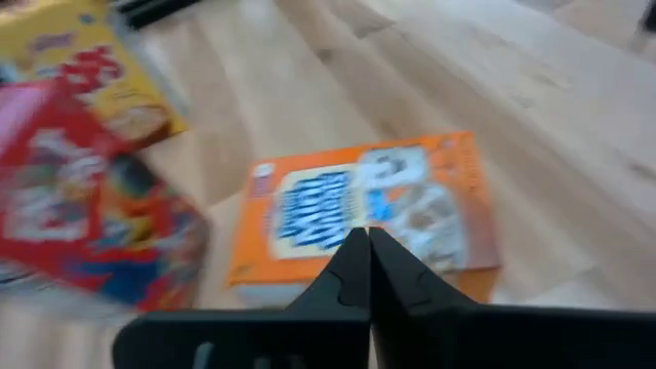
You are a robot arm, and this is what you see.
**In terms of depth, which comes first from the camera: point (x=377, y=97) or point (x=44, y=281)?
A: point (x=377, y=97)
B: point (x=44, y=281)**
B

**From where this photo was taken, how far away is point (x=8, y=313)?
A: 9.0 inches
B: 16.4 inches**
A

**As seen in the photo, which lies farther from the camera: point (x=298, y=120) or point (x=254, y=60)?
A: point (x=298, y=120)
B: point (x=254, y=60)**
B

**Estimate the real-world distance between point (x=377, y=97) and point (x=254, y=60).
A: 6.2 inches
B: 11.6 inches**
A

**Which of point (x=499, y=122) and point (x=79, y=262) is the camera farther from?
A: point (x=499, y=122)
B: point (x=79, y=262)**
A

